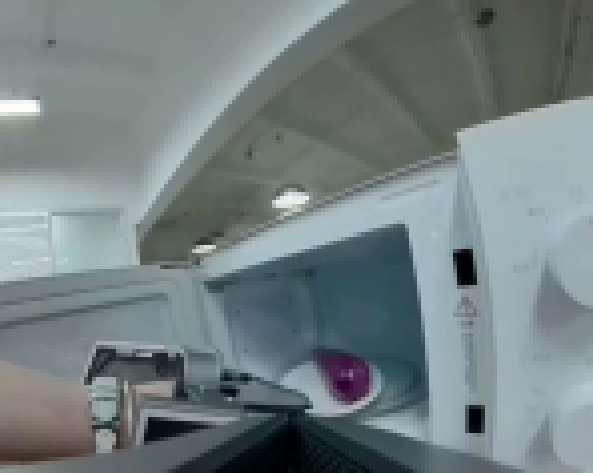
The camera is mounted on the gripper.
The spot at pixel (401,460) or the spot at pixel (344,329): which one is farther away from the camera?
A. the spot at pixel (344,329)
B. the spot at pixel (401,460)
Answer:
A. the spot at pixel (344,329)
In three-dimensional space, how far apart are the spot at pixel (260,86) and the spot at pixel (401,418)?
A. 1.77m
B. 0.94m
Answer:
A. 1.77m
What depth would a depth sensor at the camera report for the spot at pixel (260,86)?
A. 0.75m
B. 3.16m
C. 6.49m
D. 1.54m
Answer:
D. 1.54m
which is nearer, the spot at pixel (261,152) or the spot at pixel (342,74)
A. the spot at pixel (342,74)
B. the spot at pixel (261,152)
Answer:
A. the spot at pixel (342,74)
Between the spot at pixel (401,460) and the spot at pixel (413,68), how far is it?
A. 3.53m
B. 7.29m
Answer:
A. 3.53m
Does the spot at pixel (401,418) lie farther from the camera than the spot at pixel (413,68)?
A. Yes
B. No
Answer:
B. No
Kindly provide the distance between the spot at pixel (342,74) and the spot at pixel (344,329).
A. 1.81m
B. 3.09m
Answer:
B. 3.09m
